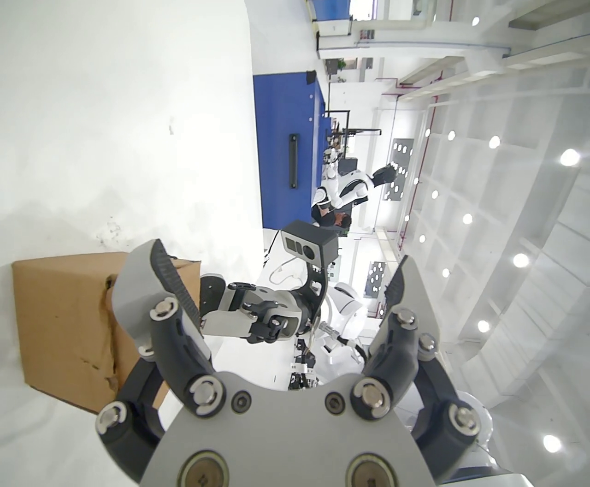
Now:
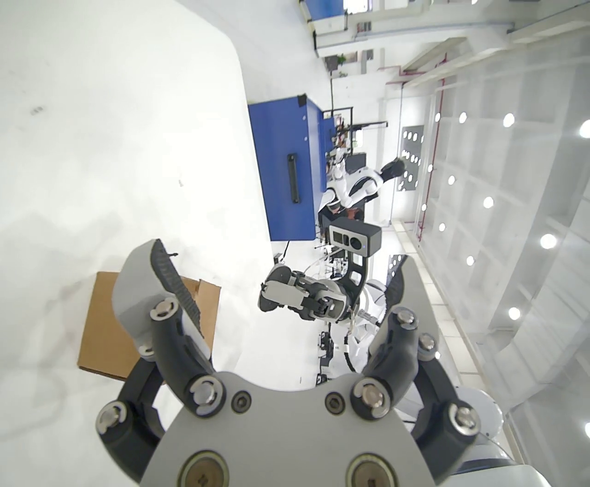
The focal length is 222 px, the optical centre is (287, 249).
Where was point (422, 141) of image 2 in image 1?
[411, 154]
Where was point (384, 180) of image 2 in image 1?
[375, 184]
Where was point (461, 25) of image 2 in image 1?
[460, 45]
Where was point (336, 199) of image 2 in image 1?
[327, 199]
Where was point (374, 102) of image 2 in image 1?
[368, 110]
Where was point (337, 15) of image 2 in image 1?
[342, 19]
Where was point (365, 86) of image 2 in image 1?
[361, 93]
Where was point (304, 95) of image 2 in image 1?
[314, 71]
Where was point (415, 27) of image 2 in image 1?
[416, 41]
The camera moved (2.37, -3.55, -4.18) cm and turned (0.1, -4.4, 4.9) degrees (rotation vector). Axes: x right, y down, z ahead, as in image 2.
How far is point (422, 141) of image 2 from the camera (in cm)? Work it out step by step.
Match in image 1: (411, 154)
Lens distortion: small
With the camera's turn undone = (411, 154) rotated by (-0.1, 4.4, -4.9) degrees = (425, 139)
Parallax in x = 425 - 422 = 3 px, too small to triangulate
Estimated depth: about 635.4 cm
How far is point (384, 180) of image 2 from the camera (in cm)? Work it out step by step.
Match in image 1: (375, 184)
Lens distortion: small
With the camera's turn undone = (375, 184) rotated by (-0.1, 4.4, -4.9) degrees = (389, 174)
Parallax in y = 174 - 180 = -6 px, too small to triangulate
Estimated depth: about 228.4 cm
